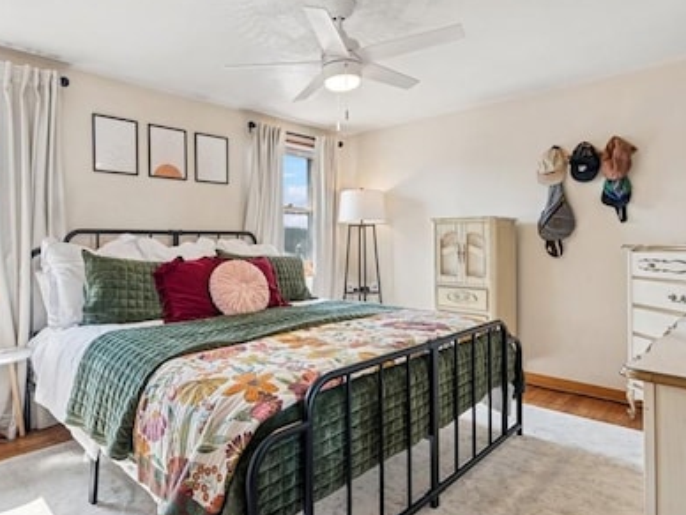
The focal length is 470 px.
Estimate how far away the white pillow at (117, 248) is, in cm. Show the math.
Edges: (94, 252), (144, 256)
Physical span ≈ 33.5 cm
Apparent span = √((144 − 94)² + (256 − 252)²) = 50 px
Depth = focal length × physical span ÷ apparent span = 470 × 33.5 ÷ 50 = 314.9 cm
